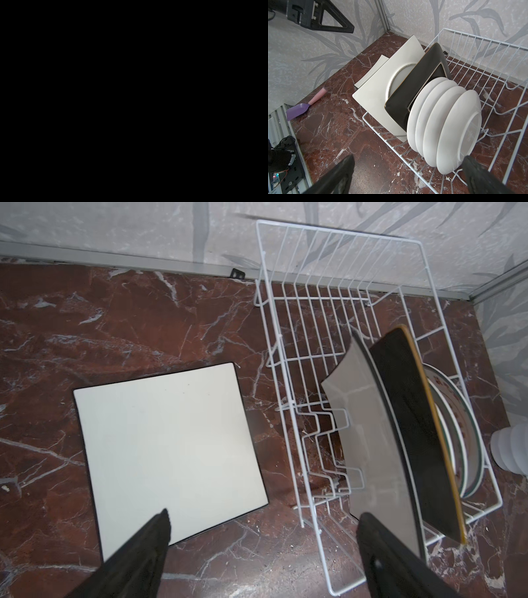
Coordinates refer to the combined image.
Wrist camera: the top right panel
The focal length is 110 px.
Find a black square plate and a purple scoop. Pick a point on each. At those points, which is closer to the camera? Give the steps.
Black square plate: at (416, 87), depth ≈ 23.6 cm
Purple scoop: at (298, 111), depth ≈ 51.0 cm
Depths: 23.6 < 51.0
Answer: black square plate
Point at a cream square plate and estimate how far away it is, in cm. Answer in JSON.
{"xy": [373, 94], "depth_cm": 24.1}
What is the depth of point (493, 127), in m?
0.348
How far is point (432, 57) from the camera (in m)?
0.253
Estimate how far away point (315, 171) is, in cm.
38.2
